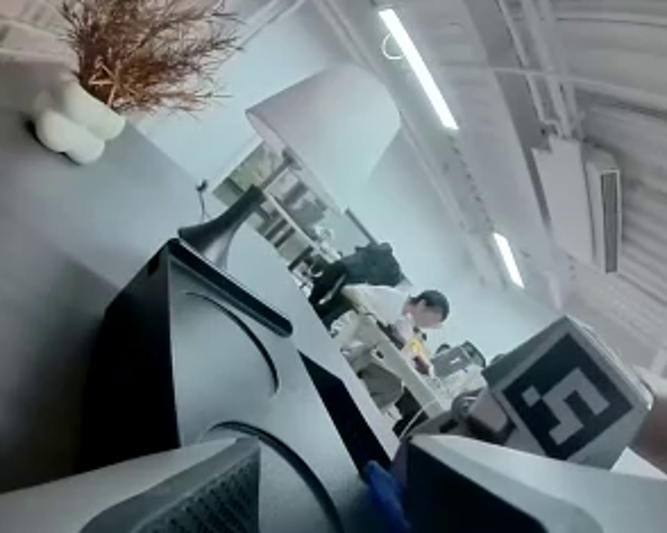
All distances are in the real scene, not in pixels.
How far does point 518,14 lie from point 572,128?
87.2cm

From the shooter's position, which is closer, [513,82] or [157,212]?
[157,212]

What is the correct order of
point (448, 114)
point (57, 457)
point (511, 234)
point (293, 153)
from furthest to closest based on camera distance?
point (511, 234) → point (448, 114) → point (293, 153) → point (57, 457)

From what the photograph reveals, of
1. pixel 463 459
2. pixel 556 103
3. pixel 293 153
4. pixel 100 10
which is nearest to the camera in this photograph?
pixel 463 459

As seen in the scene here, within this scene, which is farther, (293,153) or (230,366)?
(293,153)

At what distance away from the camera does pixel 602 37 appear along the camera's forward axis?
58.71 inches

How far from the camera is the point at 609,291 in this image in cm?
334.8

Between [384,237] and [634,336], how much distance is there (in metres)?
3.325

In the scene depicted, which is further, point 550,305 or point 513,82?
point 550,305

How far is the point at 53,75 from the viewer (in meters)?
0.482

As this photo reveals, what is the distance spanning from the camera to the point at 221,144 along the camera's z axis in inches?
129.65

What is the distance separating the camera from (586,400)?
0.141 metres

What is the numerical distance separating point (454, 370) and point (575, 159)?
1.747 metres

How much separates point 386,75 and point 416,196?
1.486 m

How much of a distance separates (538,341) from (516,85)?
2.815 meters

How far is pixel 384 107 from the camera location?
45.3 cm

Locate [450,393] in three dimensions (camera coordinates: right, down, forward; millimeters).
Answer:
(620, 673, 1715)

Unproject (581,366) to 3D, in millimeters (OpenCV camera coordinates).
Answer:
(124, 50, 148)

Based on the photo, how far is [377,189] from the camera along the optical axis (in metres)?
3.828

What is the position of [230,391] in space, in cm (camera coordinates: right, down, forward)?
(-4.8, 5.9, 15.1)

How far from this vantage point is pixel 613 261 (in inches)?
104.86

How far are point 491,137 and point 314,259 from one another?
6.933ft

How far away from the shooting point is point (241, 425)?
143 millimetres
